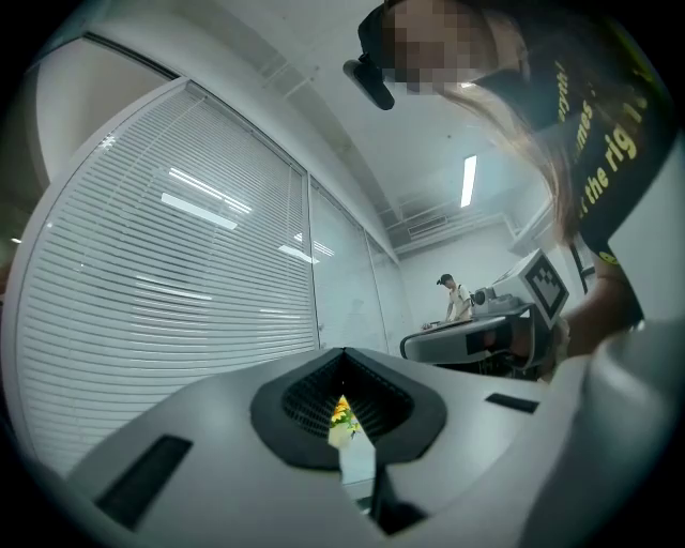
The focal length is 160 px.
Q: What's the range from the camera to point [492, 261] (metres)? A rough figure will do. Answer in JSON.
A: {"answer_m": 3.0}
Q: Compare point [486, 333] with point [413, 171]: which one is closer to the camera? Answer in JSON.
A: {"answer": "point [486, 333]"}
Q: What is the true 3D distance from point [486, 333] to point [410, 232] (metres)? A rough figure will do. Answer in JSON.
A: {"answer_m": 4.0}
Q: Tell me the distance between point [365, 323] and point [256, 274]. (in metres) A rough figure will do. Answer in JSON.
A: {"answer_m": 1.0}
Q: Would point [365, 323] be more than 0.6 m from the camera in this shot? Answer in JSON.
A: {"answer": true}
Q: Tell me the distance from the viewpoint to point [410, 232]. (in metres) A rough figure will do. Answer in JSON.
A: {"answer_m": 3.6}
